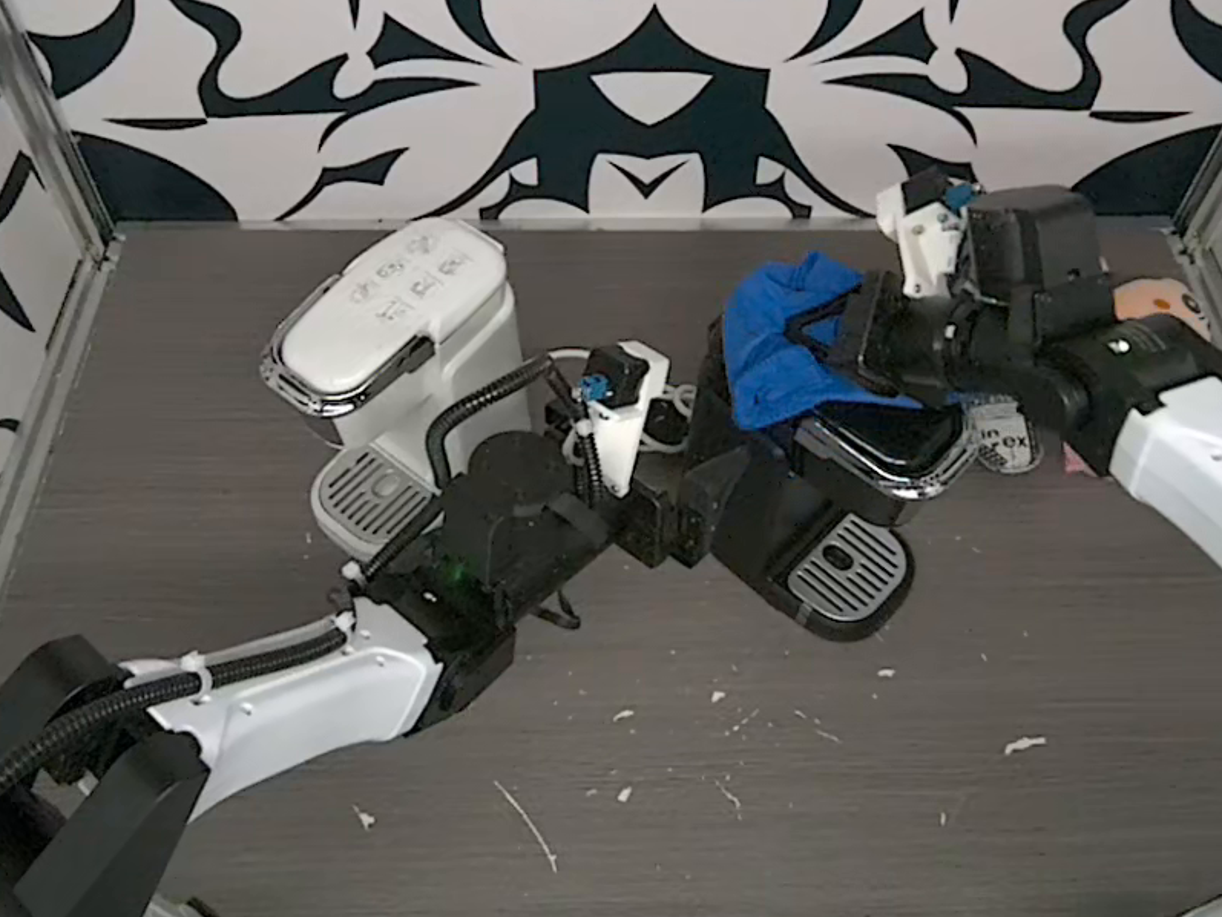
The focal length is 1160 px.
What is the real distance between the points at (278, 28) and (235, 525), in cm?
45.6
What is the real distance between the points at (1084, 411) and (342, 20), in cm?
76.1
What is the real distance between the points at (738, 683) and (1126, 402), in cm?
44.9
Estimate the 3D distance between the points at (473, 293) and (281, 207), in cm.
46.4
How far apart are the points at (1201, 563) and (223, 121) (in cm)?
95.4
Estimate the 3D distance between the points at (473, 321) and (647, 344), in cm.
18.3
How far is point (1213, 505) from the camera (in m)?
0.535
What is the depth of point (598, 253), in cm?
124.5
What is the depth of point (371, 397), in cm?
82.3
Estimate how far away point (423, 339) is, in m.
0.832
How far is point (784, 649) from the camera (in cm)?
92.8
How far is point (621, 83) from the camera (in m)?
1.127
